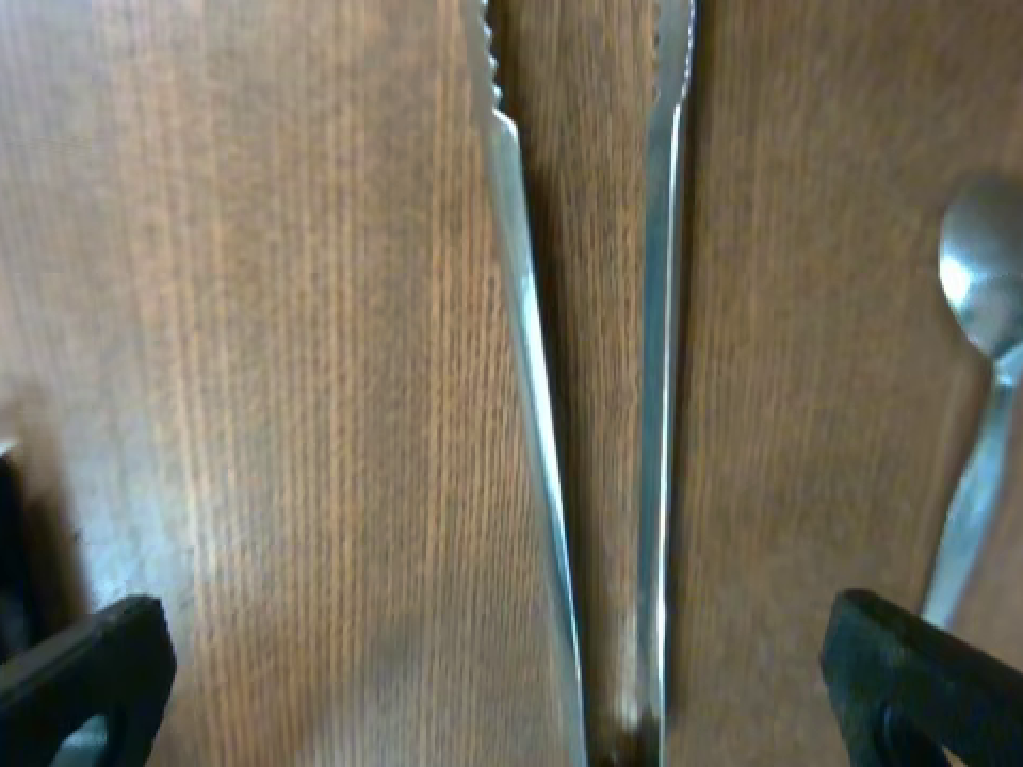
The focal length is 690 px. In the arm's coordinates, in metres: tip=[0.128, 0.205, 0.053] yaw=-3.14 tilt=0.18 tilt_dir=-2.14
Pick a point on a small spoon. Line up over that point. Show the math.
Small spoon: at (1000, 265)
Spot straight below the gripper: (471, 440)
Offset right in the picture ≈ 0.124 m
Offset up in the picture ≈ 0.041 m
Picture right, in the arm's axes = (cos(yaw), sin(yaw)) = (cos(-3.14), sin(-3.14)) = (-1.000, -0.002)
Picture up, in the arm's axes = (-sin(yaw), cos(yaw)) = (0.002, -1.000)
Move = offset right * picture right + offset up * picture up = 0.124 * (-1.000, -0.002) + 0.041 * (0.002, -1.000) = (-0.124, -0.041) m
Goal = tip + move = (0.128, 0.205) + (-0.124, -0.041) = (0.004, 0.164) m
Distance to move = sqrt((-0.124)^2 + (-0.041)^2) = 0.131 m
Already lined up (within 0.02 m)? 0.131 >= 0.02, so no
